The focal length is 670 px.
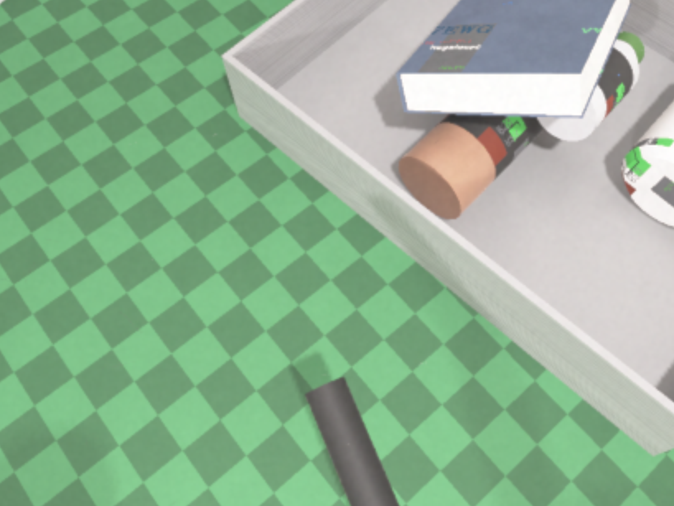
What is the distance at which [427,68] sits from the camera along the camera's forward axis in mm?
436

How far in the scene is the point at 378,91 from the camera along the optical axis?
1.847ft

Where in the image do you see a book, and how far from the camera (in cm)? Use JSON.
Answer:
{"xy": [519, 45], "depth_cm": 43.0}

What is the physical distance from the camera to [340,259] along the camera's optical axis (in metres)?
0.504

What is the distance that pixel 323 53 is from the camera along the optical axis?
0.582 m

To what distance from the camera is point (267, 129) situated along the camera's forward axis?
0.533 metres

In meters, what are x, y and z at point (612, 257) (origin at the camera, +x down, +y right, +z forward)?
(0.004, 0.205, 0.490)

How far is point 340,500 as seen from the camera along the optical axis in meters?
0.435

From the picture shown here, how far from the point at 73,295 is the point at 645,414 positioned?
0.396 metres

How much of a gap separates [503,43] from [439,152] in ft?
0.278

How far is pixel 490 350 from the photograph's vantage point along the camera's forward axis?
470 millimetres

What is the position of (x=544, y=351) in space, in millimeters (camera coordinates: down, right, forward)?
(66, 138, 444)

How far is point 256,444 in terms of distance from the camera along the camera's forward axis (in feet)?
1.483
